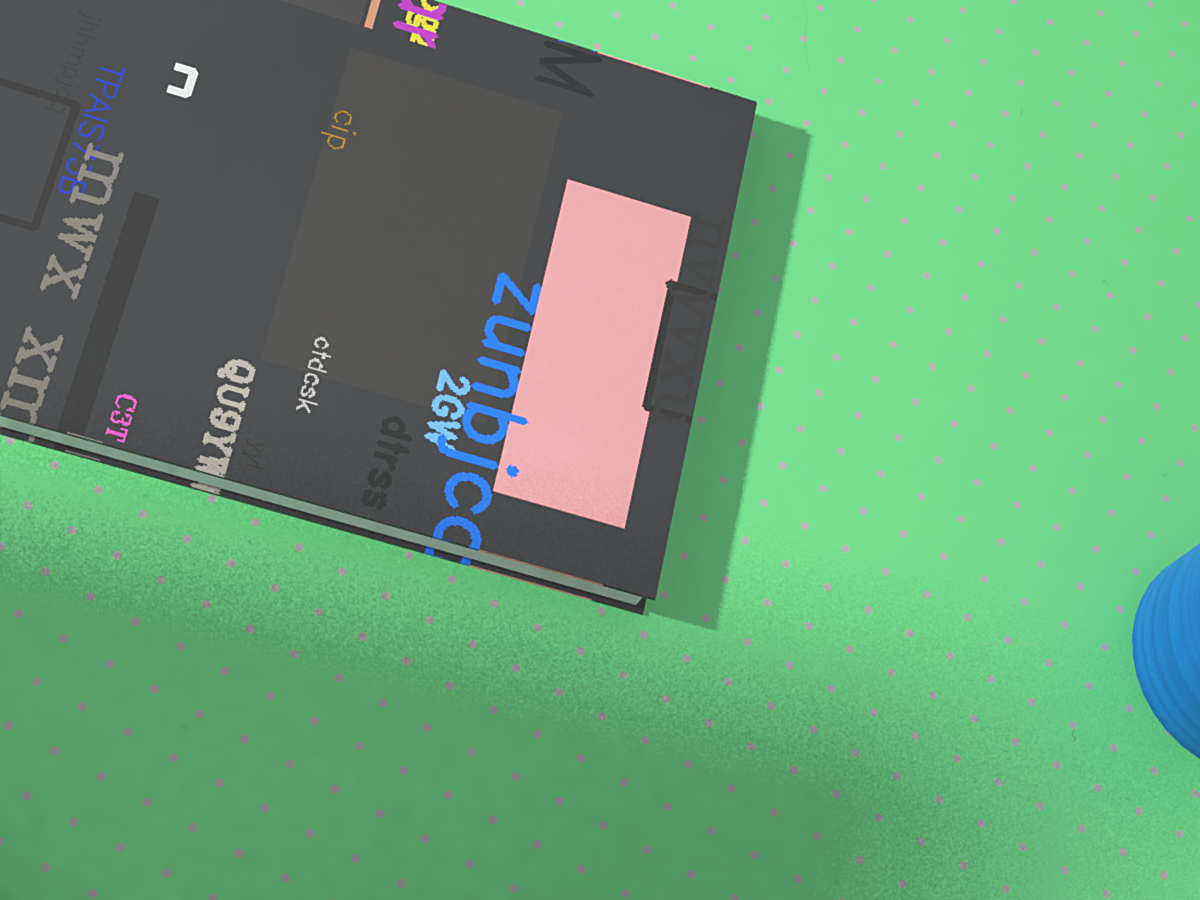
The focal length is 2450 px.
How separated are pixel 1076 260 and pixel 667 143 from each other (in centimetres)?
10.7

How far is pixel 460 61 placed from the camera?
560mm

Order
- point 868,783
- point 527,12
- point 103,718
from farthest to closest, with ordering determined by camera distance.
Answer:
point 527,12 > point 868,783 > point 103,718

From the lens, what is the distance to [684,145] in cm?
56.6

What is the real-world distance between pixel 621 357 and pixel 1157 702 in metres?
0.143

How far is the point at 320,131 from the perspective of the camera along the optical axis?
0.545 metres

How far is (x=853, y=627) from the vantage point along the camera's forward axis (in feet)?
1.785

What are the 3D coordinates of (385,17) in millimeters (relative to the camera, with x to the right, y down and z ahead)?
(-49, -99, 560)

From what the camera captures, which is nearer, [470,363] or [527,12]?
[470,363]

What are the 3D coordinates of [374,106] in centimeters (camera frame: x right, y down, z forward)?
(-5.1, -7.7, 55.1)

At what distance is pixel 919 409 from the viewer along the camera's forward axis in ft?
1.865

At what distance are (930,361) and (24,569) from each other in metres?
0.213

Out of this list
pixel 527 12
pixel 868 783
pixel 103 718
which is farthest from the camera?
pixel 527 12

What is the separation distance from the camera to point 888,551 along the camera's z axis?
55.3 centimetres

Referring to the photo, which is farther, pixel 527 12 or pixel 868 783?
pixel 527 12

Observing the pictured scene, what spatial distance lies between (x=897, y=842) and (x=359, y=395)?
0.150 meters

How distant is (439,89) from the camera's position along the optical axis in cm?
55.6

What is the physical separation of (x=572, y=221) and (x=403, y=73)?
0.051 metres

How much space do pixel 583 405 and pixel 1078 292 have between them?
0.134m

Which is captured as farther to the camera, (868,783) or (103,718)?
(868,783)

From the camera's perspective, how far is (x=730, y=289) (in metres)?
0.568

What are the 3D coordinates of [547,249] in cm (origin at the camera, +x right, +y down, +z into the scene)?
(-1.2, -4.5, 54.8)

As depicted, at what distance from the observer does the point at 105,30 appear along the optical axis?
1.776 feet
